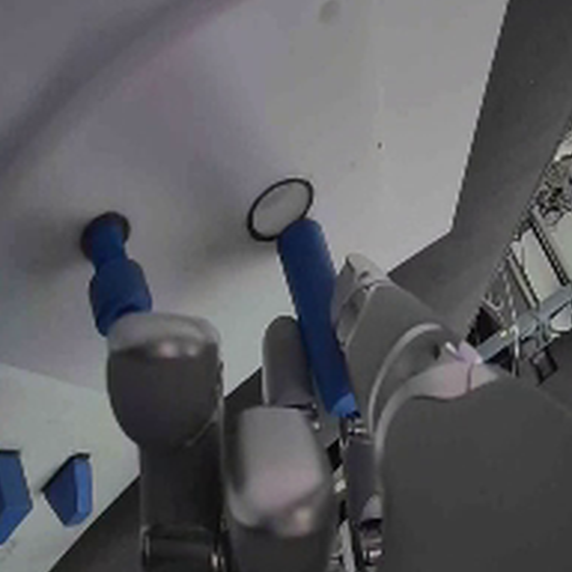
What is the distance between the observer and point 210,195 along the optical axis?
109 mm

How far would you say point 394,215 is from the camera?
177 millimetres

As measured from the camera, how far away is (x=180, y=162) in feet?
0.32

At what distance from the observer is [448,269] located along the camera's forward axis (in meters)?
0.28

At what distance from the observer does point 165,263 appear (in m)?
0.12

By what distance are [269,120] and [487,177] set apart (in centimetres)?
14.7

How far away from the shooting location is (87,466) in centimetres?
15.2

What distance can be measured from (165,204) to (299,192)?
42 millimetres

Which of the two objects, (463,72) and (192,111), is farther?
(463,72)

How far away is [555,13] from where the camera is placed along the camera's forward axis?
119 mm

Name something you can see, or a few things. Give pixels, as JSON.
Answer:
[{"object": "slim blue peg", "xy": [311, 320]}]

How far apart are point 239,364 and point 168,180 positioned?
4.56 inches

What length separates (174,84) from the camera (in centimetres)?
8.2

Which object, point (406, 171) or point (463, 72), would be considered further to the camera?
point (406, 171)

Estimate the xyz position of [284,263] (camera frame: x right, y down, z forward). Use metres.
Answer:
(-0.001, -0.006, 0.136)

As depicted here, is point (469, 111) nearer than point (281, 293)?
Yes

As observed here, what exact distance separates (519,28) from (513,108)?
0.04 m

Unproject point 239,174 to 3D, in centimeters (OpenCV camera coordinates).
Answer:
(-1.3, -2.3, 10.9)
